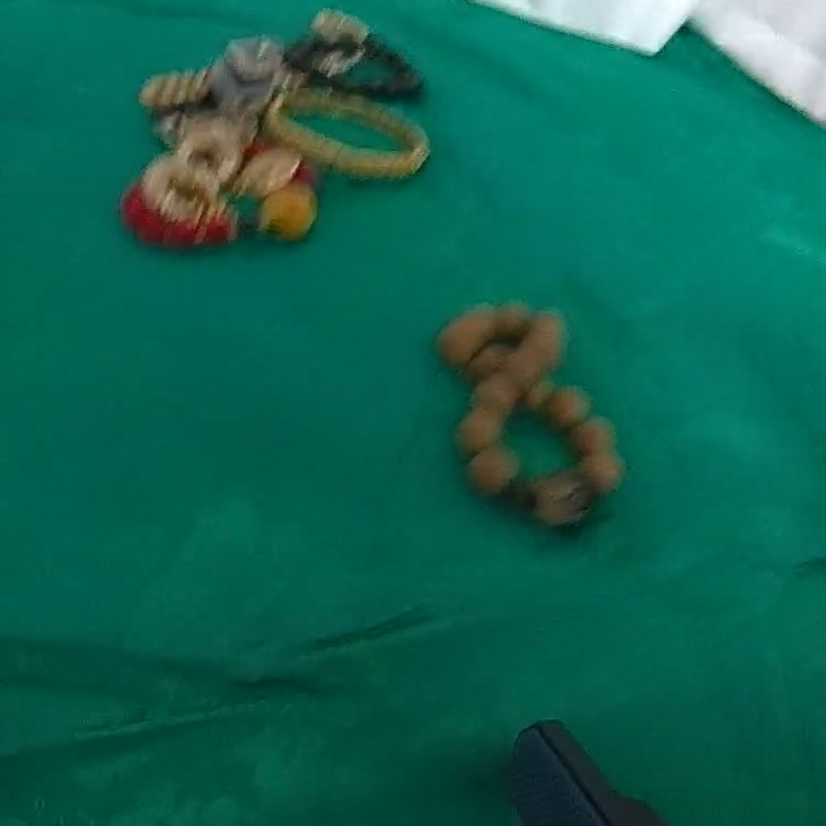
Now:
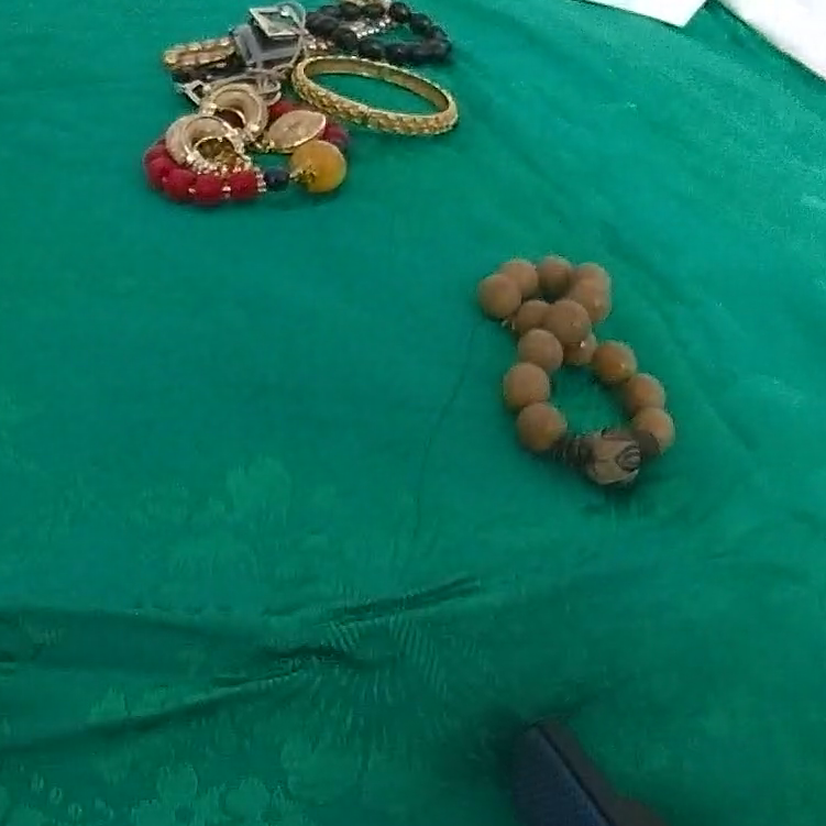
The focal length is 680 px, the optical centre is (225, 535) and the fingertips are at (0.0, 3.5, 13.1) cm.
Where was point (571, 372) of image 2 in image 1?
[524, 418]
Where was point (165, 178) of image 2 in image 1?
[141, 222]
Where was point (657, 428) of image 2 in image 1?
[604, 470]
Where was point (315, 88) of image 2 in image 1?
[288, 127]
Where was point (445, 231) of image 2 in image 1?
[410, 276]
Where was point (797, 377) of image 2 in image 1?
[748, 413]
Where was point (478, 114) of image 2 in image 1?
[446, 154]
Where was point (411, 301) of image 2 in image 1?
[374, 348]
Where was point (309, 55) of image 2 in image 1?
[284, 92]
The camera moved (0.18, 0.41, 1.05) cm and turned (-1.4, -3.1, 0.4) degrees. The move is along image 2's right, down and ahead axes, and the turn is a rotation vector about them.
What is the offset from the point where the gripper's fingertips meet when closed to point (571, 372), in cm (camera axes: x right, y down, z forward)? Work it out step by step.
Match in image 1: (524, 418)
Lens distortion: too large to triangulate
Depth ~ 15.4 cm
Right of the camera ~ 8.9 cm
Down from the camera ~ -4.2 cm
Offset = (right, down, depth) - fingertips = (8.9, -4.2, 15.4) - (0.0, 3.5, 13.1) = (8.9, -7.7, 2.3) cm
Between the fingers? no
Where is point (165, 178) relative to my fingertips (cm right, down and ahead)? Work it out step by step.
Match in image 1: (141, 222)
Lens distortion: too large to triangulate
Depth ~ 18.7 cm
Right of the camera ~ -1.8 cm
Down from the camera ~ -10.9 cm
Offset = (right, down, depth) - fingertips = (-1.8, -10.9, 18.7) - (0.0, 3.5, 13.1) = (-1.8, -14.4, 5.6) cm
Between the fingers? no
